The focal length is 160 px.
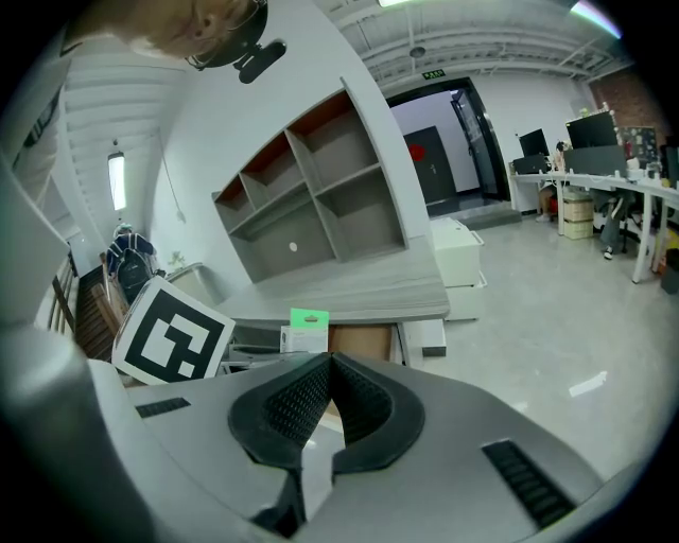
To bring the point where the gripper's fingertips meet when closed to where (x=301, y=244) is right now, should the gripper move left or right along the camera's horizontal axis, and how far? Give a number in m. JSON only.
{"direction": "left", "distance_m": 0.172}

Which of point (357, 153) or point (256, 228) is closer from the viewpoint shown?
point (357, 153)

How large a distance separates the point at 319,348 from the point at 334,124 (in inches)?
28.25

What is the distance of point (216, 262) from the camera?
1221mm

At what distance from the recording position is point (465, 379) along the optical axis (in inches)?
22.93

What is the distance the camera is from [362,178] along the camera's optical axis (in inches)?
20.13

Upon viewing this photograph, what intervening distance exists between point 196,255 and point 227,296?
21.88 inches

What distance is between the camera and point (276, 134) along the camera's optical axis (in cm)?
46.1

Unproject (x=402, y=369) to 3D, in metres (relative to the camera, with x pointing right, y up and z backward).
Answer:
(0.037, -0.055, -0.078)

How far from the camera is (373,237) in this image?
0.637 m

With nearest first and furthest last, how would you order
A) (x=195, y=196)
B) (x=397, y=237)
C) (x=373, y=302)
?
(x=373, y=302)
(x=397, y=237)
(x=195, y=196)

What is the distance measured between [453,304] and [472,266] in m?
0.273

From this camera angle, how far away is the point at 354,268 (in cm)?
50.6

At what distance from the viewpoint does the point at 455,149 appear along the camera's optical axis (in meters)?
2.588

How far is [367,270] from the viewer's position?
452mm

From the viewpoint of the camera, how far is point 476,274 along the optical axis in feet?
2.434

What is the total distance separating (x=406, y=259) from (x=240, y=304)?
0.658 m

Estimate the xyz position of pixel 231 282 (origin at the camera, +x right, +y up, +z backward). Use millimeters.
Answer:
(-917, -92, -1254)

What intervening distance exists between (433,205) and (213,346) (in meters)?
4.902

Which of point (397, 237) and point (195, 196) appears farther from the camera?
point (195, 196)

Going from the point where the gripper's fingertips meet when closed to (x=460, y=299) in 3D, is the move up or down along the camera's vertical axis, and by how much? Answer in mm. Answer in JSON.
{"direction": "down", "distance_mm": 116}

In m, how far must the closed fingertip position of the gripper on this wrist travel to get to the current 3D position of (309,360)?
0.016

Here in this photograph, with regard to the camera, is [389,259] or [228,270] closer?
[389,259]

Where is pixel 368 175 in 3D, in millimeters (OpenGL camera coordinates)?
(105, 324, -487)

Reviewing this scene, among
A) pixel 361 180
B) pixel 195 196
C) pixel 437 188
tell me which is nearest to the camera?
pixel 361 180

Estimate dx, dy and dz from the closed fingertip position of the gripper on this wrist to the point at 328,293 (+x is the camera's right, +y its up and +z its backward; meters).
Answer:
(-0.016, -0.002, -0.305)

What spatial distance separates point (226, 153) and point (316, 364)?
45.30 inches
